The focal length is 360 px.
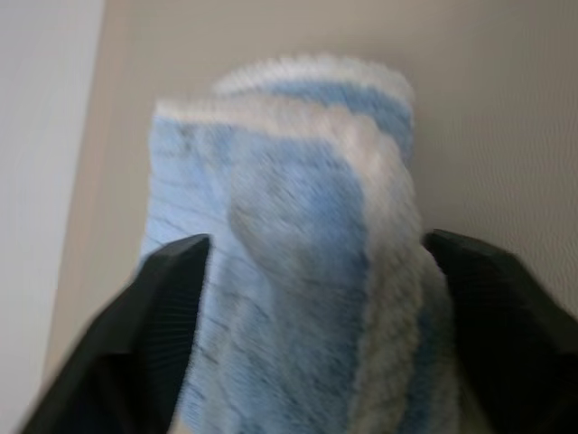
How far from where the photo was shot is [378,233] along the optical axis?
70 mm

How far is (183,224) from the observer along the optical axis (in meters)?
0.133

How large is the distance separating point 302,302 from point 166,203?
0.085 meters

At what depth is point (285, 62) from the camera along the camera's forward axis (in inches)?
4.20

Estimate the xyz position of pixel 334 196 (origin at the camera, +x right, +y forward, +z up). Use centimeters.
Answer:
(1.1, 7.5, 0.4)

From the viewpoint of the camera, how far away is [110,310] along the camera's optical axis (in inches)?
2.54

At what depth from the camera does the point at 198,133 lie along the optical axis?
0.120 m

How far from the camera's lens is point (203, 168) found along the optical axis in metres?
0.119

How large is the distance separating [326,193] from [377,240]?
0.58 inches

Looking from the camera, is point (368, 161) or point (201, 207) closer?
point (368, 161)

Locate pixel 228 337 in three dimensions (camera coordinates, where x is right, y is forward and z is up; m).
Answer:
(-0.016, 0.101, -0.034)

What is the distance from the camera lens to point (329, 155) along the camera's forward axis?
0.075 meters

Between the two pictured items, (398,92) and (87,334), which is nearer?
(87,334)

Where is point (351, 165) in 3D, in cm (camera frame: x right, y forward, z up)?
(1.4, 7.2, 1.0)

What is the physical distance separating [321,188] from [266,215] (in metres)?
0.017

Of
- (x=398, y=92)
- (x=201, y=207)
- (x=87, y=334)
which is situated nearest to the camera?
(x=87, y=334)

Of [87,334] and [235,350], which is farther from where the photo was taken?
[235,350]

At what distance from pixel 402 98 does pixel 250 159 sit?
40 millimetres

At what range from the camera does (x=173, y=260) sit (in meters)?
0.076

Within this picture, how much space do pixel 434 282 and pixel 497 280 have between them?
13 mm

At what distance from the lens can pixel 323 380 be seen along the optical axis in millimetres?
77

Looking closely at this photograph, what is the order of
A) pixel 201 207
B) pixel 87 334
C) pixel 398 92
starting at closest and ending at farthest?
pixel 87 334, pixel 398 92, pixel 201 207
